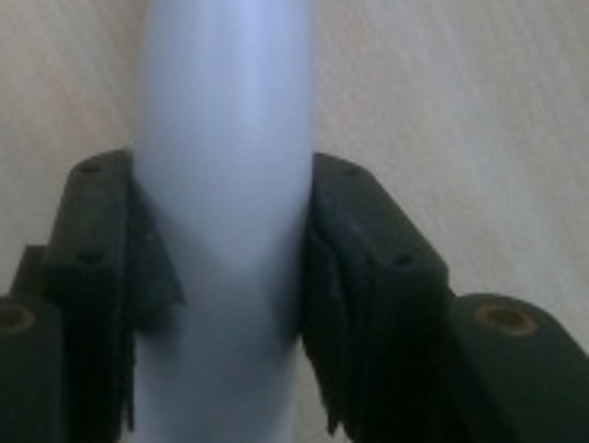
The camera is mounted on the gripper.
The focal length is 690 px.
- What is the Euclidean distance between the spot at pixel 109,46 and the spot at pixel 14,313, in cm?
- 6.9 centimetres
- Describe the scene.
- A smooth, pale object stands out in the middle of the view, between the two dark fingers of a gripper. Behind it is a light, wood-grained surface, and the picture is slightly blurry.
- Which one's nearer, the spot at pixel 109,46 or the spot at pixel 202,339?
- The spot at pixel 202,339
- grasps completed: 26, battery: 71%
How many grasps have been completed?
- 26 grasps have been completed.
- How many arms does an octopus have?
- An octopus has eight arms.
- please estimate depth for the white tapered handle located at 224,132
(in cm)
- 8.1 centimetres
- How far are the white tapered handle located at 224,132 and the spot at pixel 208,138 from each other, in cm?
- 0.2 centimetres
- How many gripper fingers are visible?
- Two gripper fingers are visible.
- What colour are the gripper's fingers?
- The gripper's fingers are black.
